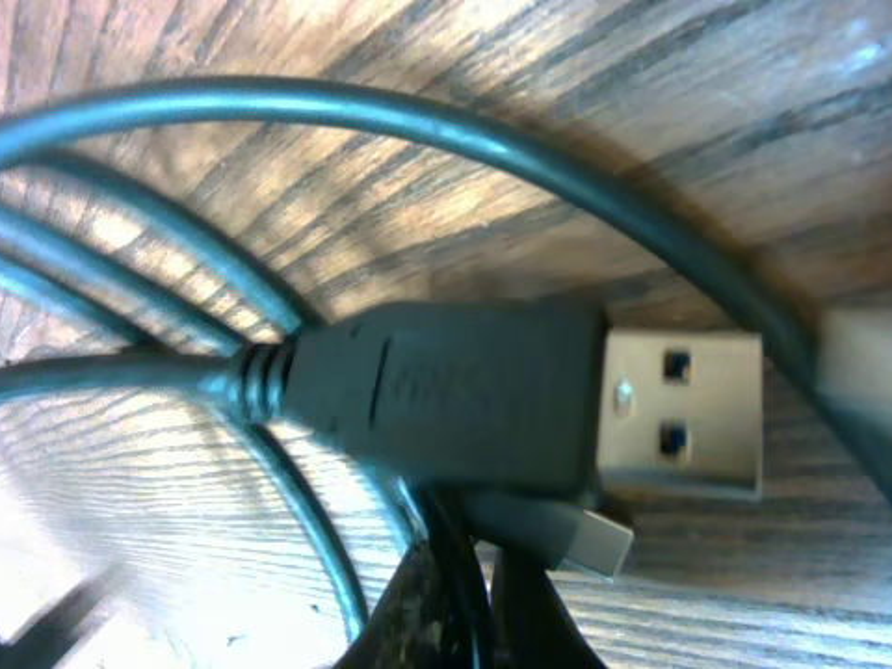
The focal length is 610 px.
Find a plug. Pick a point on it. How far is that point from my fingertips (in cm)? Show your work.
Where the fingertips would meet: pixel (487, 553), depth ≈ 9.5 cm
Plug: pixel (682, 378), depth ≈ 5.8 cm
Ahead = object depth - fingertip depth = 5.8 - 9.5 = -3.7 cm
Right of the fingertips ≈ 1.9 cm
Down from the fingertips ≈ -3.0 cm
Straight-line distance = √(ahead² + right² + down²) = √((-3.7)² + 1.9² + (-3.0)²) = 5.1 cm
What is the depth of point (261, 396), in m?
0.09
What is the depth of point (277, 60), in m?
0.07
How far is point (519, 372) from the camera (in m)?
0.06
